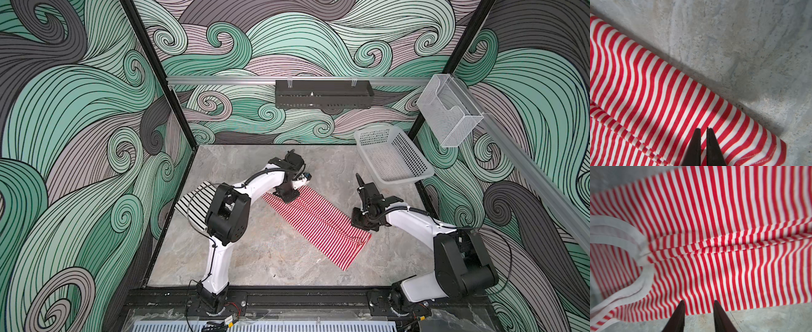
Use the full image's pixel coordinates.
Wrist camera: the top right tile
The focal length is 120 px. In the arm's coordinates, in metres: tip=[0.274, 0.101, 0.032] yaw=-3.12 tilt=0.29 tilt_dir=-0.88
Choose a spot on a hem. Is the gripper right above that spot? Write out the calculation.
Hem: at (767, 157)
Where the gripper would land: (703, 122)
Offset right in the picture ≈ 0.056 m
Offset up in the picture ≈ -0.022 m
Picture right, in the arm's axes = (cos(yaw), sin(yaw)) = (cos(-3.12), sin(-3.12)) = (-1.000, -0.022)
Picture up, in the arm's axes = (-sin(yaw), cos(yaw)) = (0.022, -1.000)
Move = offset right × picture right + offset up × picture up = 0.056 × (-1.000, -0.022) + (-0.022) × (0.022, -1.000) = (-0.056, 0.021) m
Target = tip + move = (0.274, 0.101) + (-0.056, 0.021) = (0.218, 0.122) m
Length of the move = √((-0.056)² + 0.021²) = 0.060 m
Lined up (within 0.02 m)? 0.060 ≥ 0.02, so no
